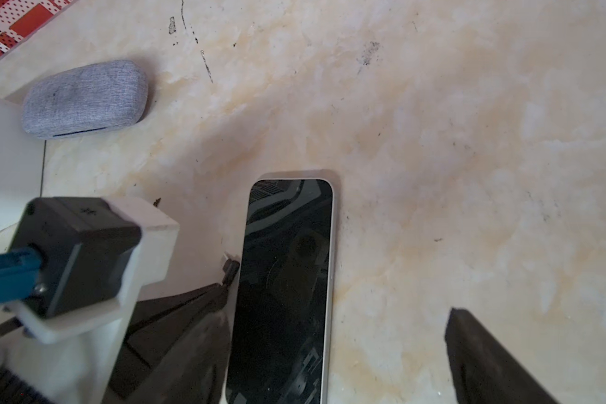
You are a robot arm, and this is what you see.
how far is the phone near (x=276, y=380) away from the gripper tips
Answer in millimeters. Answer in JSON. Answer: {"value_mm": 142}
